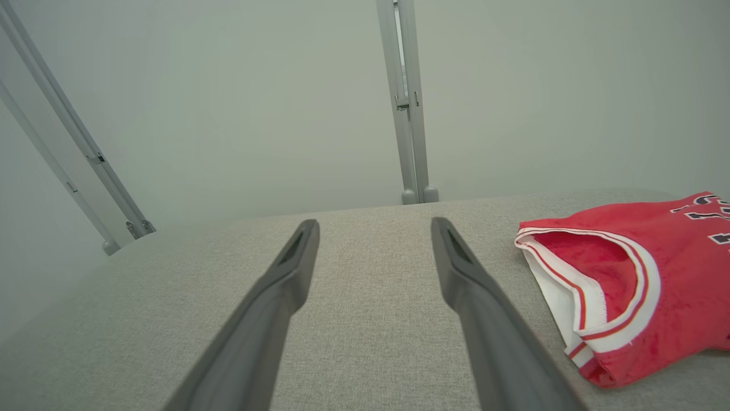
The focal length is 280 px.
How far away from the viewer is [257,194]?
73.7 centimetres

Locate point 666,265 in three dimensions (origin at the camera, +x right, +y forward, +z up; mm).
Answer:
(236, 206, -47)

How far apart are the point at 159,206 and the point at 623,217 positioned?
1.007 m

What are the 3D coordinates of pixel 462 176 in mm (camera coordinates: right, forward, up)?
(226, 637, 64)

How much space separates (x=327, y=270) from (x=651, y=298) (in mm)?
312

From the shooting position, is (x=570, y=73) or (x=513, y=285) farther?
(x=570, y=73)

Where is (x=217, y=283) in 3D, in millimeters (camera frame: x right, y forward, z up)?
(-206, 389, -110)

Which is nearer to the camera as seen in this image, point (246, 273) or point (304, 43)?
point (246, 273)

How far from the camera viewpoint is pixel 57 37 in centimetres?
58.1

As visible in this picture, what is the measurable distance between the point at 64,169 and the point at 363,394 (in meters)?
1.034

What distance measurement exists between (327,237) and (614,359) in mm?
347

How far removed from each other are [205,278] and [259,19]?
485 millimetres

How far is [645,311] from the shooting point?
7.41 inches

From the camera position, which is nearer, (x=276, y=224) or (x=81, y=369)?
(x=81, y=369)

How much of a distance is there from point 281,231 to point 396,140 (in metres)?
0.312

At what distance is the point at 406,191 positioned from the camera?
666 millimetres

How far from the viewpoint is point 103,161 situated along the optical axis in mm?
752

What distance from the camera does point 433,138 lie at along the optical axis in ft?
1.977

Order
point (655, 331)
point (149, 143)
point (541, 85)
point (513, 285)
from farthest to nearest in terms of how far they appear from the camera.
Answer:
point (149, 143), point (541, 85), point (513, 285), point (655, 331)

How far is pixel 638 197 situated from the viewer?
1.274 feet

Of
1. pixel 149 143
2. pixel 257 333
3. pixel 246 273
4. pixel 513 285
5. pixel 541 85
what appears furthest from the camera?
pixel 149 143

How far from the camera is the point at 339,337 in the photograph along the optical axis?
286 mm

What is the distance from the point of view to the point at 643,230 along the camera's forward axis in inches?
9.22
